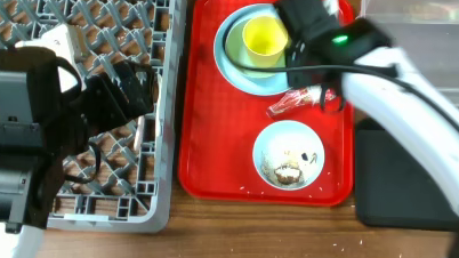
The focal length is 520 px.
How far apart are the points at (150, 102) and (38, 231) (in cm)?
20.5
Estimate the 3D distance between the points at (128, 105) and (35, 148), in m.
0.140
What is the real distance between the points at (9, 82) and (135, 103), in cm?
16.7
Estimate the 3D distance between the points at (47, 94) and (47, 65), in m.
0.028
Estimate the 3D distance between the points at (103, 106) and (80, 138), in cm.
5.1
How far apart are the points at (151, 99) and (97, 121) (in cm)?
6.9
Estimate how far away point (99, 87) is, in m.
0.589
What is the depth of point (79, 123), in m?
0.563
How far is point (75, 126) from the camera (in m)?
0.557
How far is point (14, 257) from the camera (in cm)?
43.5
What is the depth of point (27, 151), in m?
0.497
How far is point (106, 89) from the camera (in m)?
0.588
